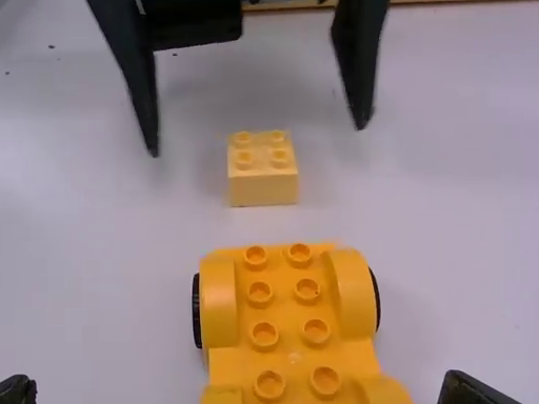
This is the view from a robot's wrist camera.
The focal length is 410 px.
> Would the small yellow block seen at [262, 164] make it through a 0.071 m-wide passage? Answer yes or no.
yes
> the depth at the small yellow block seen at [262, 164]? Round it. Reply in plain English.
It's 0.19 m away.
